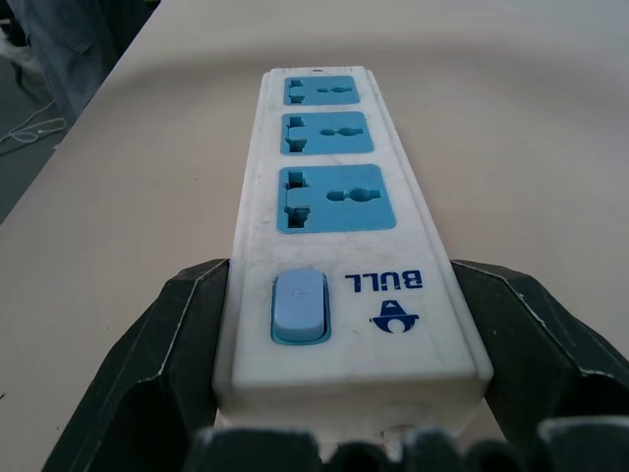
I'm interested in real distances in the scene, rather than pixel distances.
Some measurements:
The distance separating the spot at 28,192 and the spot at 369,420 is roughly 18.5 centimeters.
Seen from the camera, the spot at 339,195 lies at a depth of 11.6 centimeters.
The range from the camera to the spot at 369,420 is 7.9 centimeters.
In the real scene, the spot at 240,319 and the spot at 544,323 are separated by 5.6 centimeters, point to point.
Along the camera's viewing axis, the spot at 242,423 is 7.7 centimeters out.
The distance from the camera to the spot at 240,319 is 8.1 centimeters.
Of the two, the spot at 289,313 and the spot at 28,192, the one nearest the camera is the spot at 289,313.
